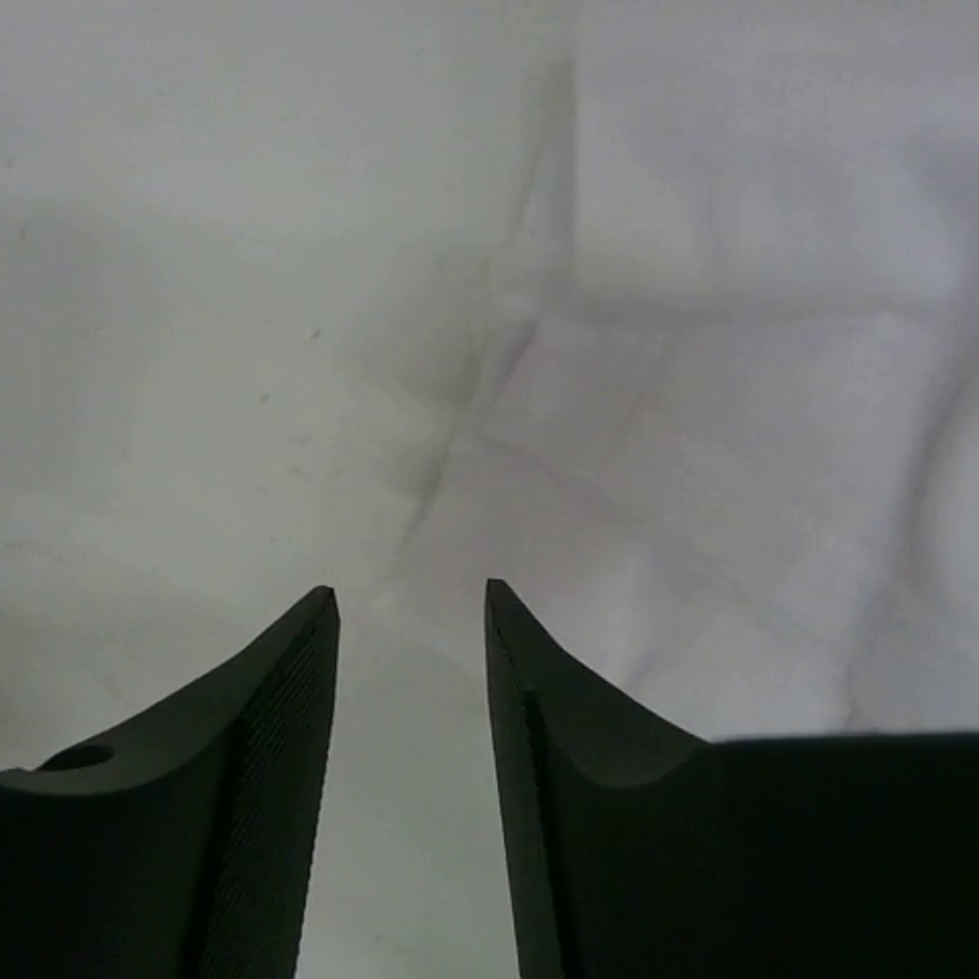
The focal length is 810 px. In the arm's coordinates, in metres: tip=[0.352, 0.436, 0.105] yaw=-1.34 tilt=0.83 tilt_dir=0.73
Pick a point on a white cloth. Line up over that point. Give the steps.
White cloth: pixel (774, 457)
Spot straight below the gripper: (552, 522)
Offset right in the image ≈ 0.055 m
Offset up in the image ≈ 0.020 m
Image right, in the arm's axes = (cos(yaw), sin(yaw)) = (cos(-1.34), sin(-1.34)) = (0.229, -0.973)
Image up, in the arm's axes = (-sin(yaw), cos(yaw)) = (0.973, 0.229)
Move = offset right × image right + offset up × image up = 0.055 × (0.229, -0.973) + 0.020 × (0.973, 0.229) = (0.032, -0.049) m
Goal = tip + move = (0.352, 0.436) + (0.032, -0.049) = (0.384, 0.387) m
Distance to move = √(0.032² + (-0.049)²) = 0.059 m
Lined up already (within 0.02 m)? 0.059 ≥ 0.02, so no
